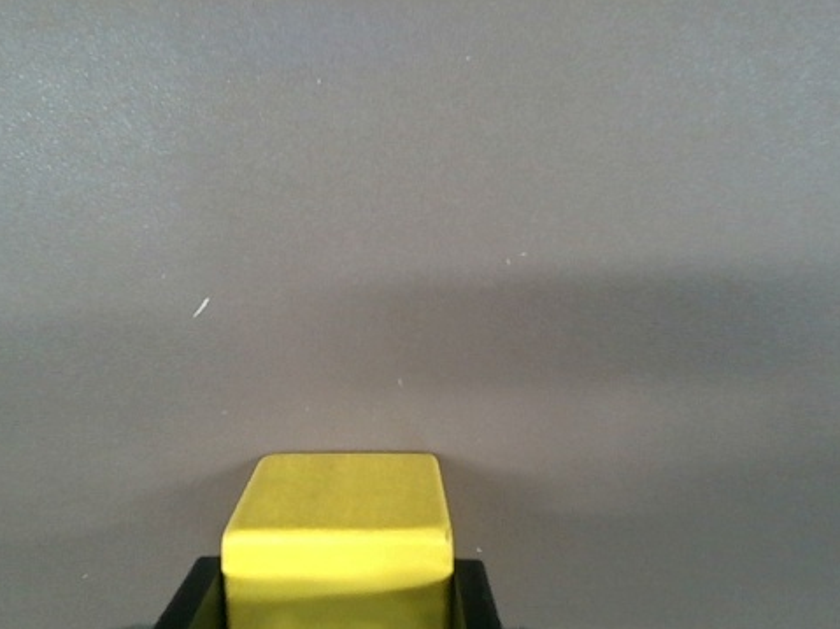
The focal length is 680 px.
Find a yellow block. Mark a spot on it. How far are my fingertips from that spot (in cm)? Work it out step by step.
Where the fingertips would meet: at (343, 598), depth: about 16.4 cm
Yellow block: at (335, 549), depth: about 14.4 cm
Forward = object depth - fingertip depth = 14.4 - 16.4 = -2.0 cm
Right of the fingertips: about 0.0 cm
Down from the fingertips: about -1.8 cm
Straight-line distance = sqrt(forward^2 + right^2 + down^2) = sqrt((-2.0)^2 + 0.0^2 + (-1.8)^2) = 2.7 cm
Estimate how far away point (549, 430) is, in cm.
18.7
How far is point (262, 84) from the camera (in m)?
0.168
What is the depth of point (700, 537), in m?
0.194
